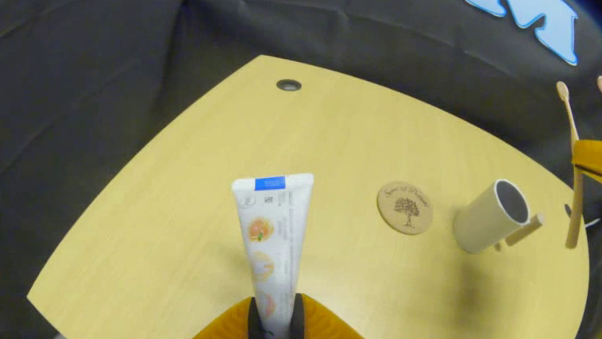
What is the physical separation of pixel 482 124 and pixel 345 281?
28.78 inches

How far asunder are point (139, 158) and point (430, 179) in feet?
1.70

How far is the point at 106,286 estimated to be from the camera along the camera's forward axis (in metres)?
0.22

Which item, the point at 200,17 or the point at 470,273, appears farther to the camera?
the point at 200,17

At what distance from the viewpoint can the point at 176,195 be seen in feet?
1.10

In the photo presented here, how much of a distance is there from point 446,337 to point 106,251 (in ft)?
1.60

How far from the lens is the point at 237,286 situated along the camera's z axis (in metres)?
0.26

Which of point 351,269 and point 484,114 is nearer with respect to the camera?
point 351,269

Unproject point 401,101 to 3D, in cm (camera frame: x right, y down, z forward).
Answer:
(27.2, -21.1, 62.5)

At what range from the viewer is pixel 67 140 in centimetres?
49.0

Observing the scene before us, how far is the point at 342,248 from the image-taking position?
317mm

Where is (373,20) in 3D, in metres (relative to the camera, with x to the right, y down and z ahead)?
(0.219, -0.489, 0.591)

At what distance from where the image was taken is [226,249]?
29.3 cm

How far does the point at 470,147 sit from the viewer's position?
0.53 m

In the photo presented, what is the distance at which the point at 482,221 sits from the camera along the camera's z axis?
293mm

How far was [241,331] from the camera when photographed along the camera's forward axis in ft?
0.29

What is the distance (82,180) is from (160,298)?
0.66m

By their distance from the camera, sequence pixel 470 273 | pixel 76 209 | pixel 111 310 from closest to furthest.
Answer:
1. pixel 111 310
2. pixel 470 273
3. pixel 76 209

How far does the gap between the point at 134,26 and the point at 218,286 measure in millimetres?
846

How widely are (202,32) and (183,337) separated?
0.98 m

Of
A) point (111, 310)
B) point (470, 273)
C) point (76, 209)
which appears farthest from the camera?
point (76, 209)

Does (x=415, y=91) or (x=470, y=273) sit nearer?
(x=470, y=273)

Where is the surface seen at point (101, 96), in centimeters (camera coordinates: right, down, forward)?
(-59.1, -27.2, 56.4)
